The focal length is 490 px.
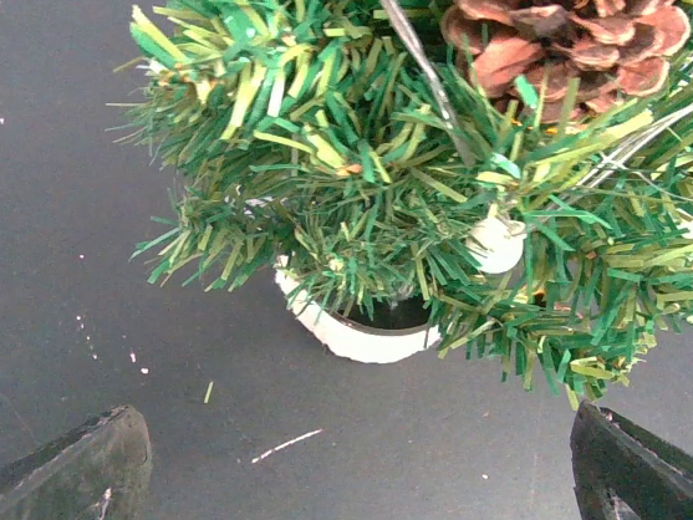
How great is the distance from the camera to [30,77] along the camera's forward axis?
14.80 inches

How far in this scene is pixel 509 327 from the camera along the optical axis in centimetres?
16.4

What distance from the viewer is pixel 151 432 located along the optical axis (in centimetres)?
27.0

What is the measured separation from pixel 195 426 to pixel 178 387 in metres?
0.025

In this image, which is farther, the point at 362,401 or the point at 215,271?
the point at 215,271

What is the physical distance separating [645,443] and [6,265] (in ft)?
1.131

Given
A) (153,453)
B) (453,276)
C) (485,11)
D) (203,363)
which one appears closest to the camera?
(485,11)

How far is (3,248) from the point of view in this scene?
1.013 feet

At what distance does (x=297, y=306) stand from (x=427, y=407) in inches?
3.98

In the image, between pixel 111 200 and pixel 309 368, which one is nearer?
pixel 309 368

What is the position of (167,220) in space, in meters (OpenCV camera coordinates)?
(-0.119, -0.026, 0.327)

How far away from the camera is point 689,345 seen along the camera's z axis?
34.1cm

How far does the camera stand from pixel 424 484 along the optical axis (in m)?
0.275

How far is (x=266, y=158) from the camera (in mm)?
137

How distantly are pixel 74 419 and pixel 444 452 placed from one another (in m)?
0.209

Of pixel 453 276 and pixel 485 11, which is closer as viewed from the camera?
pixel 485 11

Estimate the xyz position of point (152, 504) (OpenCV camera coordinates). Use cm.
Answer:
(-10.1, 12.7, 25.4)

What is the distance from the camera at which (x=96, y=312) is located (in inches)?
11.70

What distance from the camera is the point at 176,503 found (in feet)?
0.838

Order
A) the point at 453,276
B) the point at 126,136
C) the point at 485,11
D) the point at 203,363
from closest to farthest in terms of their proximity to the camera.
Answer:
1. the point at 485,11
2. the point at 453,276
3. the point at 203,363
4. the point at 126,136

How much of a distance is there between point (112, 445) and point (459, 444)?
0.801 ft

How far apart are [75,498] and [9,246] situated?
29.5 centimetres

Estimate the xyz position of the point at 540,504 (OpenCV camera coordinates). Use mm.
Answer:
(113, 142, 278)
